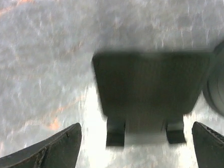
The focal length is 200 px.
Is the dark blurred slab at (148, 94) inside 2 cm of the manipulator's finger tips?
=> No.
